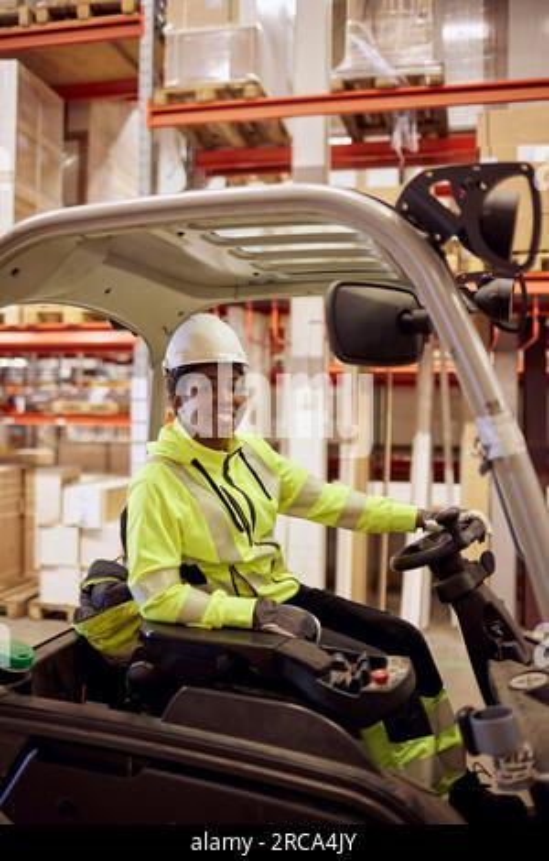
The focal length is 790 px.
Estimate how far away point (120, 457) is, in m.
9.109
